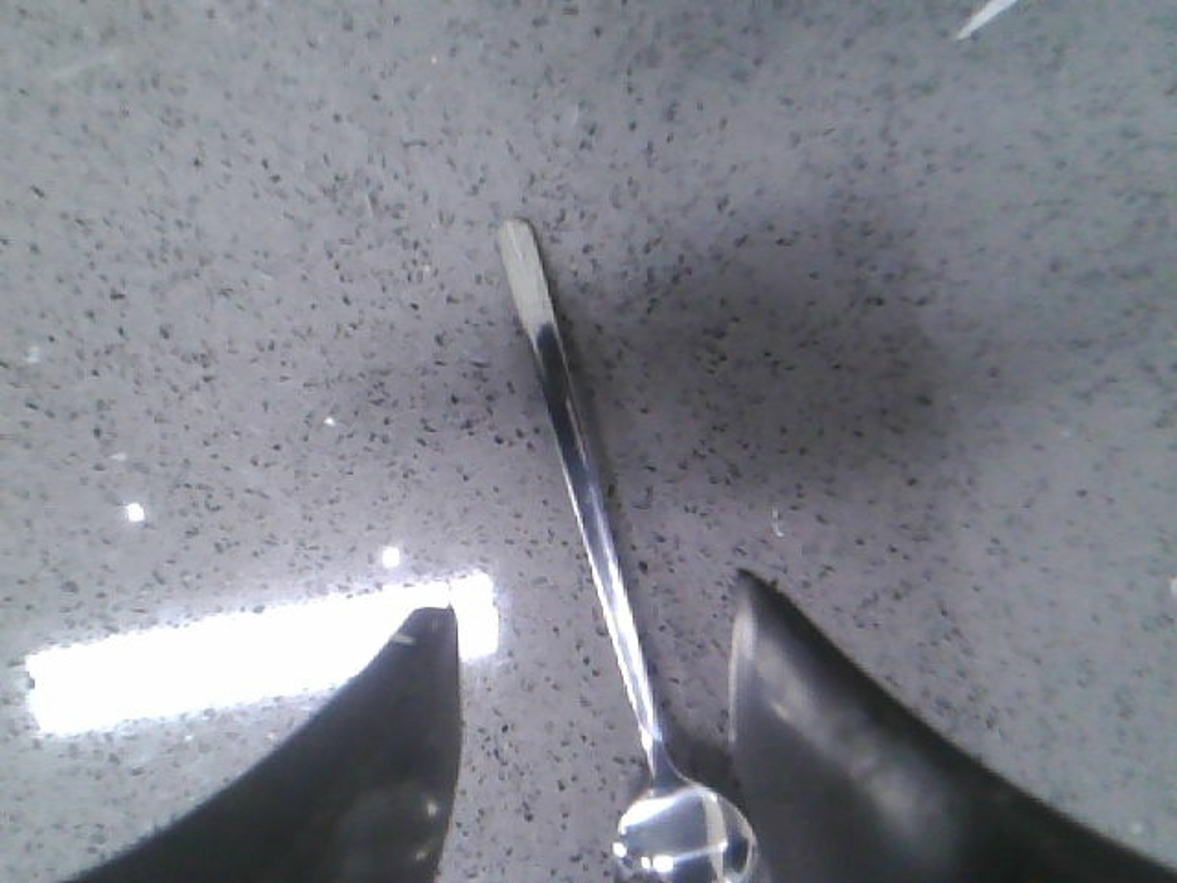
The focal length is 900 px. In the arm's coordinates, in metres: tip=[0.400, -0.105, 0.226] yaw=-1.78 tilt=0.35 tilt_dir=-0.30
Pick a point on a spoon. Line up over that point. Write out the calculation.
Spoon: pixel (596, 534)
Going straight down, the gripper lands at: (587, 542)
Gap right in the picture ≈ 0.003 m
Gap up in the picture ≈ 0.002 m
Picture right, in the arm's axes = (cos(yaw), sin(yaw)) = (cos(-1.78), sin(-1.78)) = (-0.208, -0.978)
Picture up, in the arm's axes = (-sin(yaw), cos(yaw)) = (0.978, -0.208)
Move = gap right * picture right + gap up * picture up = 0.003 * (-0.208, -0.978) + 0.002 * (0.978, -0.208) = (0.001, -0.003) m
Target = tip + move = (0.400, -0.105) + (0.001, -0.003) = (0.401, -0.108) m
Distance to move = sqrt(0.001^2 + (-0.003)^2) = 0.003 m
Lined up already (within 0.02 m)? 0.003 < 0.02, so yes
